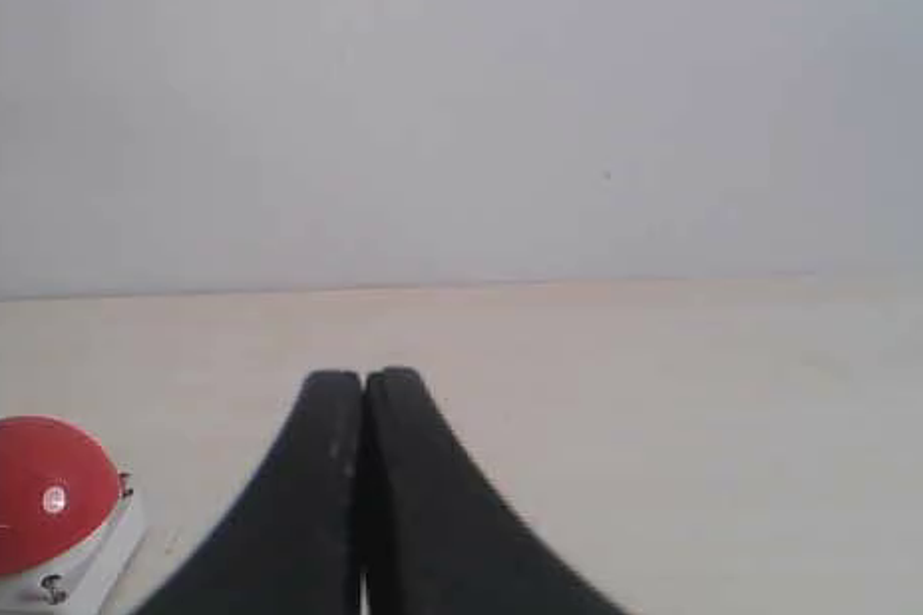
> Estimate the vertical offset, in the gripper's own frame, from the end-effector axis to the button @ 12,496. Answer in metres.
Down: 0.192 metres
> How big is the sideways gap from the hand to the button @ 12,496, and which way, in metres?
Left: 0.137 metres
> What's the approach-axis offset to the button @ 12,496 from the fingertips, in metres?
About 0.231 metres
